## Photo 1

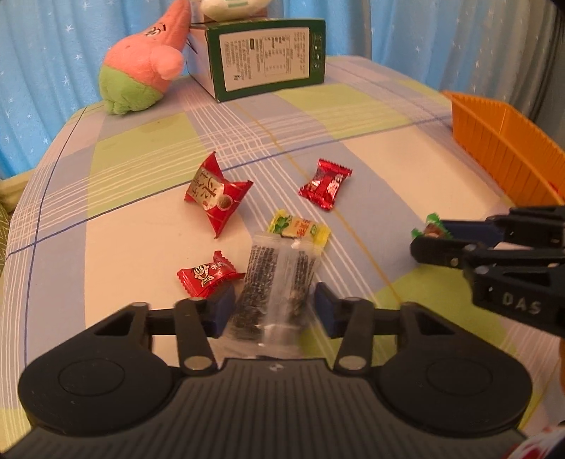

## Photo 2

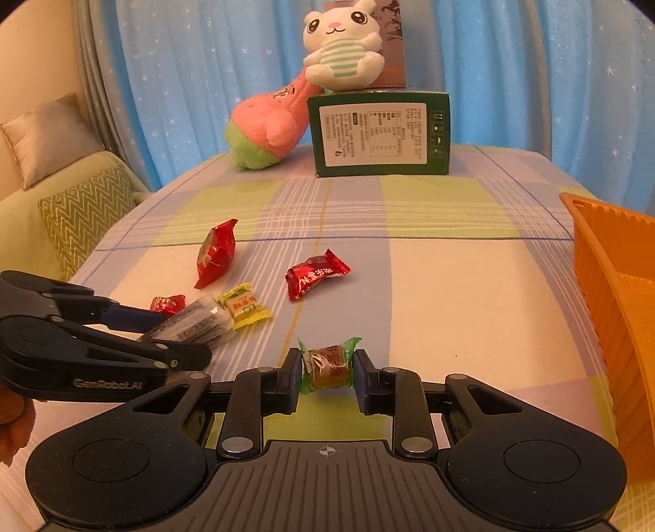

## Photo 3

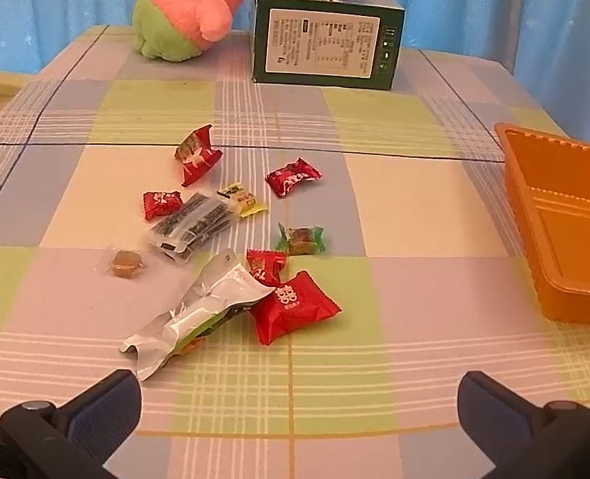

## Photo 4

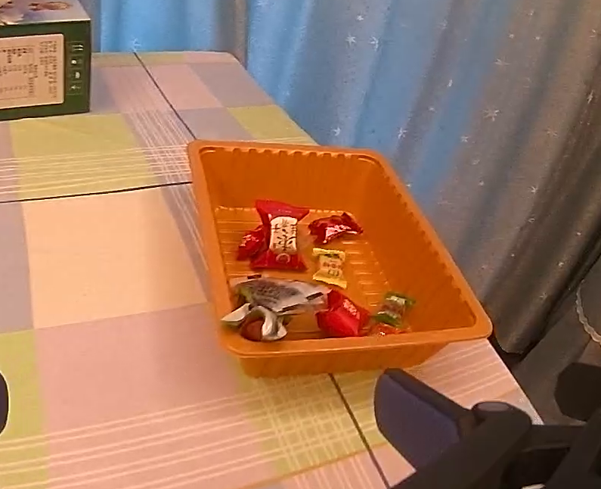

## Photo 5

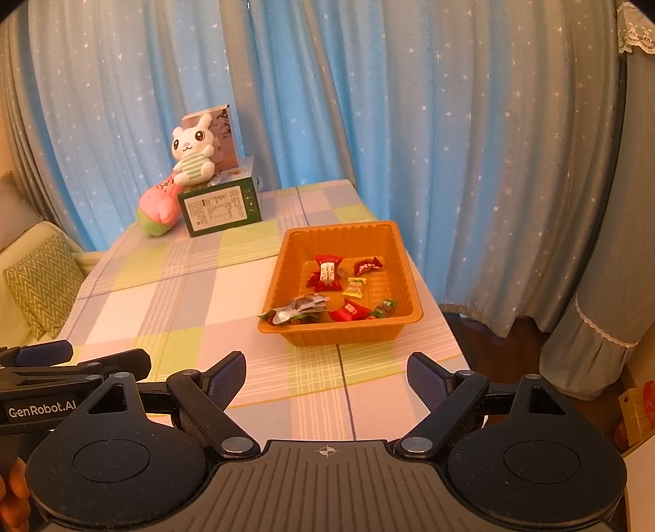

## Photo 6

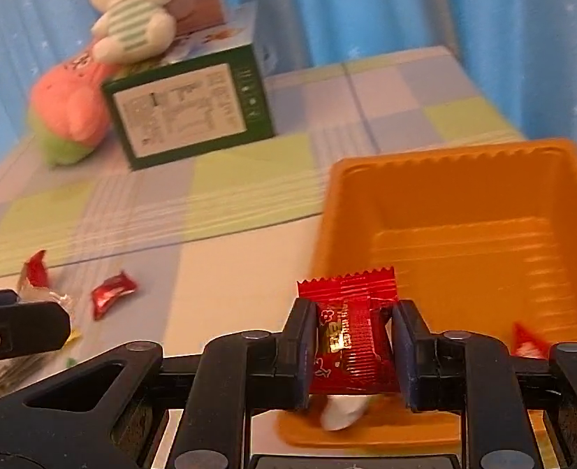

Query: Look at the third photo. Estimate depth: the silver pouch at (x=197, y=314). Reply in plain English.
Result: The distance from the camera to the silver pouch at (x=197, y=314) comes out to 14.0 inches.
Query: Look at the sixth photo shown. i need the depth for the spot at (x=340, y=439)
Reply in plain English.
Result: The spot at (x=340, y=439) is at a depth of 10.0 inches.
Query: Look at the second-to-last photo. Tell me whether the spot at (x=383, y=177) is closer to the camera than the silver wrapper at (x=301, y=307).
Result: no
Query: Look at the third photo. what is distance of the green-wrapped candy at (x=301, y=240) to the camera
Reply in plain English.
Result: Seen from the camera, the green-wrapped candy at (x=301, y=240) lies at a depth of 17.6 inches.
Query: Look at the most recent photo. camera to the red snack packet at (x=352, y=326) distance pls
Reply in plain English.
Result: In camera coordinates, the red snack packet at (x=352, y=326) has a depth of 5.3 inches.
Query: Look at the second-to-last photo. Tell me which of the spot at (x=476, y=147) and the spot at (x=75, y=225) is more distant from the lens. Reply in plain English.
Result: Between the spot at (x=476, y=147) and the spot at (x=75, y=225), the object deeper in the scene is the spot at (x=75, y=225).
